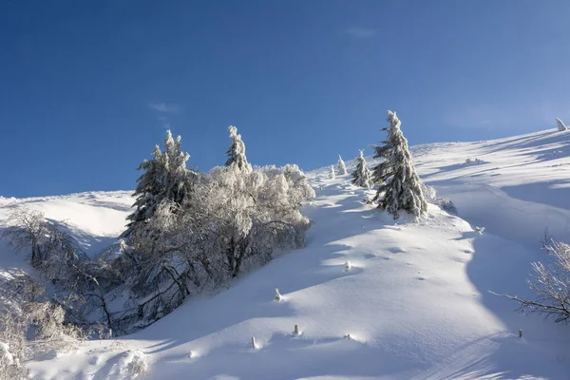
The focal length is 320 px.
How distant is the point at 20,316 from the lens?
997cm

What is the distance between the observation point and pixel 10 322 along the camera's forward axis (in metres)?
8.86

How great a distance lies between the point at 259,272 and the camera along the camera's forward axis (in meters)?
14.1

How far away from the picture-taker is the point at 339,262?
12805mm

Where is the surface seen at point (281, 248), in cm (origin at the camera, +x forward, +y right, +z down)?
(1655, -17, 302)

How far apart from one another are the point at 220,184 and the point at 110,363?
964 cm

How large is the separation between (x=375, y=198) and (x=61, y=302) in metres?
16.6

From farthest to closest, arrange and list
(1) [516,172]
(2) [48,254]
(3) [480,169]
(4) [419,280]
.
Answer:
(3) [480,169]
(1) [516,172]
(2) [48,254]
(4) [419,280]

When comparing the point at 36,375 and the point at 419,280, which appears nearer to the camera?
the point at 36,375

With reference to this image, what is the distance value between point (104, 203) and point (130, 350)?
3117 centimetres

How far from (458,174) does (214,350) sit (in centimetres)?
3644

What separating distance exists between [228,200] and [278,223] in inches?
113

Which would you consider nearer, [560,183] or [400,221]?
[400,221]

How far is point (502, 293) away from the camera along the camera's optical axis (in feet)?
35.3

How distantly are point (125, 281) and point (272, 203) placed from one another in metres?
8.43

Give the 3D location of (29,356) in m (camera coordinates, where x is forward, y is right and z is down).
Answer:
(8.66, -6.90, 4.51)

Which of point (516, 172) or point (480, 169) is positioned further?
point (480, 169)

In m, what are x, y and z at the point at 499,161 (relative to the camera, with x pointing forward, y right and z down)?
(47.00, 31.46, -4.25)

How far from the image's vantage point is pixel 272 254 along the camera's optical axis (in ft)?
53.1

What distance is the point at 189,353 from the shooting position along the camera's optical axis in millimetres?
9000

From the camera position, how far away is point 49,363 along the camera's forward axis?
849 cm

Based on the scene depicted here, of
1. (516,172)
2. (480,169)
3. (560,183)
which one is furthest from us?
(480,169)

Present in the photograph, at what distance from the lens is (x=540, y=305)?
846cm
